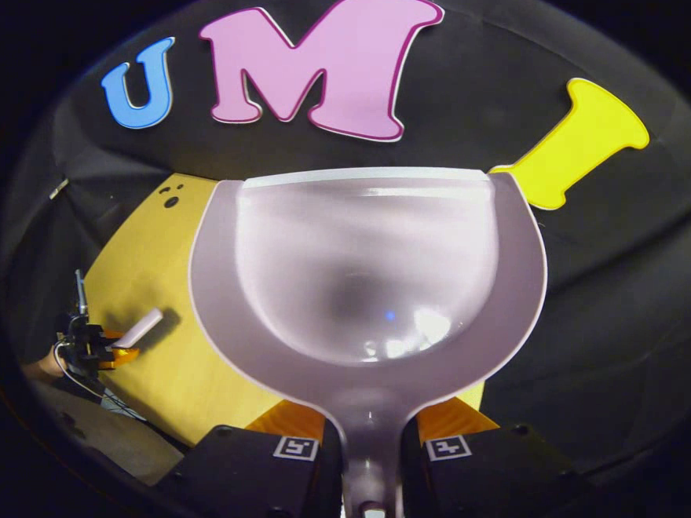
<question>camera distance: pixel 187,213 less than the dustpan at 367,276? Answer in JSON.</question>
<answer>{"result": false}</answer>
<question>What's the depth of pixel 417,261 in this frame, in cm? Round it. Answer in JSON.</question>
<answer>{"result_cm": 15}</answer>
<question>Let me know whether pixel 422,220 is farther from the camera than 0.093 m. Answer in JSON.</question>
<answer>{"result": true}</answer>
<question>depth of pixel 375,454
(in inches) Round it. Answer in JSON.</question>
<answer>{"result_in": 3}</answer>
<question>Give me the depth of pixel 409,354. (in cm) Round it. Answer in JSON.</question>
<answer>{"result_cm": 14}</answer>
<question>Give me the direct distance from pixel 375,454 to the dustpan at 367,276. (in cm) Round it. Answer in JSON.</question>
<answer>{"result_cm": 11}</answer>
